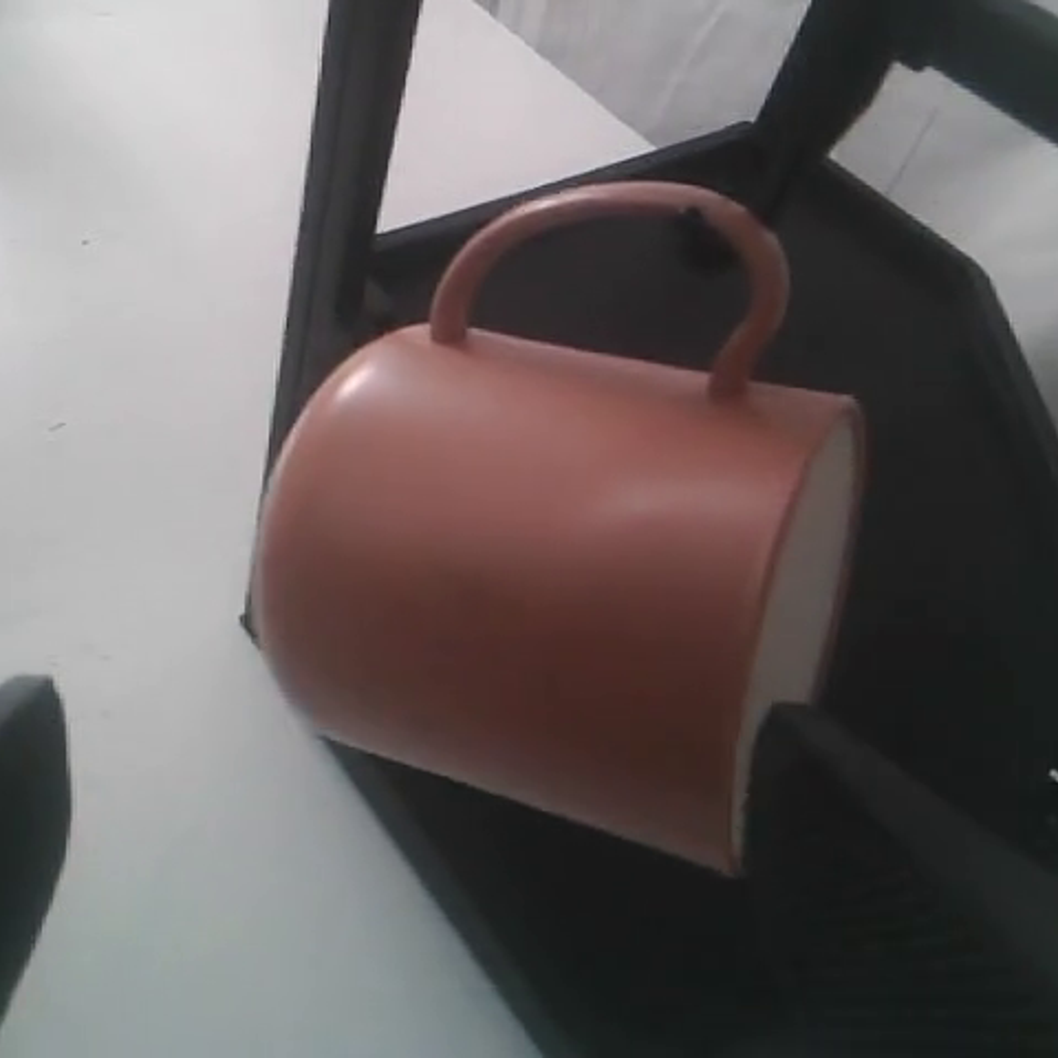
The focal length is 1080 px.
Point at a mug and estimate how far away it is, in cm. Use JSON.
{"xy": [547, 574], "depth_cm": 17.1}
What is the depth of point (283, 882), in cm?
36.6
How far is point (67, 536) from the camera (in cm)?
44.2
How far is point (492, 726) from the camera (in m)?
0.180
